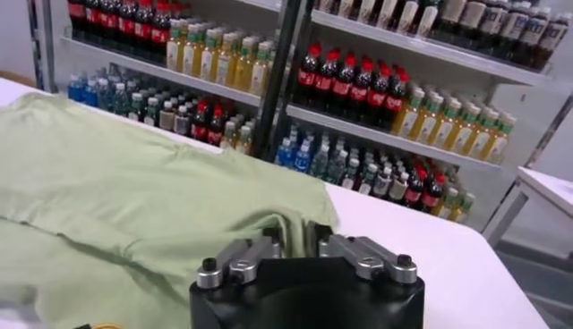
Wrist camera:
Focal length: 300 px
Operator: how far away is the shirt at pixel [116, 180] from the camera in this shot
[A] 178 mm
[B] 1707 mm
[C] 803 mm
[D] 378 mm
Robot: [D] 378 mm
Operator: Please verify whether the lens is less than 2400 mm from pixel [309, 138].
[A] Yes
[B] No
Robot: [A] Yes
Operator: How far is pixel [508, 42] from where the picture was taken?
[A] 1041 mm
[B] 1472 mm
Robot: [A] 1041 mm
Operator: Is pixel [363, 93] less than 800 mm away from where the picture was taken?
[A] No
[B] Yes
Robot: [A] No
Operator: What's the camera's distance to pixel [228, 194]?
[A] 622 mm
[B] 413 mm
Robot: [B] 413 mm
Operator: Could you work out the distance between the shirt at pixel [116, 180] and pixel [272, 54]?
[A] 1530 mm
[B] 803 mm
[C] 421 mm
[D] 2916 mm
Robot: [B] 803 mm
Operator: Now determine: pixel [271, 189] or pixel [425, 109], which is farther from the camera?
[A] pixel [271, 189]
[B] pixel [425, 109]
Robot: [B] pixel [425, 109]
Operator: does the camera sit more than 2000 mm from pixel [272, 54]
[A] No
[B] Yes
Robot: [A] No
